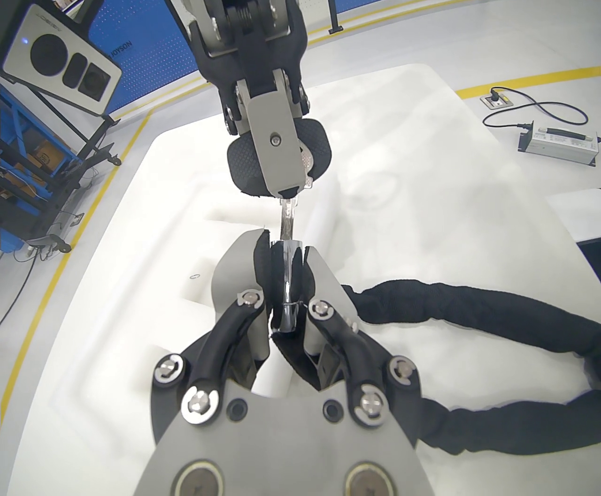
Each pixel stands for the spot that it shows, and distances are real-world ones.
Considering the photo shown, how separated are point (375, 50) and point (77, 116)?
132.17 inches

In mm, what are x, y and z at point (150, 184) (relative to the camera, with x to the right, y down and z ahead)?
(-259, -128, 416)

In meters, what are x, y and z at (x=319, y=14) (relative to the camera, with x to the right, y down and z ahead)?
(0.320, -2.395, 2.110)

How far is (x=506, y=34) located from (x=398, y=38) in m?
0.790

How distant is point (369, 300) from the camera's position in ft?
0.608

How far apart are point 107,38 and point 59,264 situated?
2421 mm

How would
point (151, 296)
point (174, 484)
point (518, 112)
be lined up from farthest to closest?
point (518, 112), point (151, 296), point (174, 484)

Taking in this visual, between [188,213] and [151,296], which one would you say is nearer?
[151,296]

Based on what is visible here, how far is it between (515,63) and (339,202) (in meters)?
2.002

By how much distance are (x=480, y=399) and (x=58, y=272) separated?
2199mm

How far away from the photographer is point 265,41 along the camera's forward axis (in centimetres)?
8.8

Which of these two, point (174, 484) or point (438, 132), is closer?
point (174, 484)

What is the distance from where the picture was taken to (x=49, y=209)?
1.720 meters

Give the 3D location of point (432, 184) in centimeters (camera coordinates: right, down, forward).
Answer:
(16.7, -7.8, 25.2)

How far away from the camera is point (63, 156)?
2270 millimetres

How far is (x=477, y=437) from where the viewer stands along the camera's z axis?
0.126 m

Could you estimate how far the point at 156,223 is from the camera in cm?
34.7

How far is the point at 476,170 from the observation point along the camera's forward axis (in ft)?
0.805

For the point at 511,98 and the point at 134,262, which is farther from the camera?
the point at 511,98

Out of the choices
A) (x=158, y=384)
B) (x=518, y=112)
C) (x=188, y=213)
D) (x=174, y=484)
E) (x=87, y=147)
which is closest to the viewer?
(x=174, y=484)

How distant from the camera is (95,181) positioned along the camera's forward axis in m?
2.086

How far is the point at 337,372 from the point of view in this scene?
7.4 cm

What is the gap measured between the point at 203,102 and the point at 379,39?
176.0 centimetres
